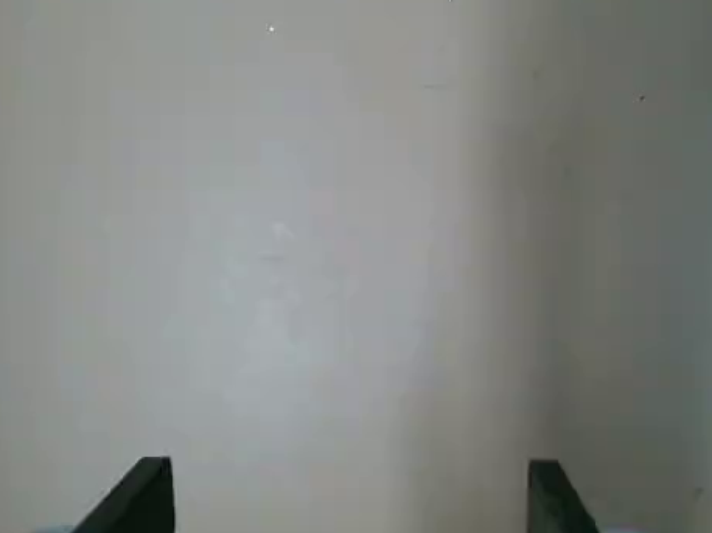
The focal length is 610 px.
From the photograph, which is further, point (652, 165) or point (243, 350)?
point (243, 350)

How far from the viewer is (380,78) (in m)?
0.538

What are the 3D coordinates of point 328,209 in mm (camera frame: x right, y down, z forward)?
(-25, -54, 565)

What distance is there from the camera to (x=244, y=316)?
1.944 feet

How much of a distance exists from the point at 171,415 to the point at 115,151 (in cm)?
26.6

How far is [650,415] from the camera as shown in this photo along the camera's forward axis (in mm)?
575

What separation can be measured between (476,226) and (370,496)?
29.8cm

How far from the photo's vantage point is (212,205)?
1.883 ft

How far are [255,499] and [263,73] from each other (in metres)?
0.425

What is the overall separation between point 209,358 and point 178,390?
4.9 cm

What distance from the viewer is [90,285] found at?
600 millimetres

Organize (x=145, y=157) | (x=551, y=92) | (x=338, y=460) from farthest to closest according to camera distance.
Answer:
(x=338, y=460), (x=145, y=157), (x=551, y=92)

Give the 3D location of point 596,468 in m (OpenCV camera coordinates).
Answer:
(0.242, 0.203, 0.590)

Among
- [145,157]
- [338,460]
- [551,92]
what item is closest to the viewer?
[551,92]

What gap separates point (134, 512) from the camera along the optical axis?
0.121 metres

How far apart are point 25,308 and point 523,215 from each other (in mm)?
493

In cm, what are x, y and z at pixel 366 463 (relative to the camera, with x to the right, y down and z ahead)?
(1.1, 20.1, 61.2)

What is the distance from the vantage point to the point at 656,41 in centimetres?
51.1

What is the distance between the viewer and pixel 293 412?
0.608m

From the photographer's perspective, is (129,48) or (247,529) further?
(247,529)

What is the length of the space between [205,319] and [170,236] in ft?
0.283

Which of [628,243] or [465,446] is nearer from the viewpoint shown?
[628,243]

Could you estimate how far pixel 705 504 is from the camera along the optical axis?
58.7 centimetres
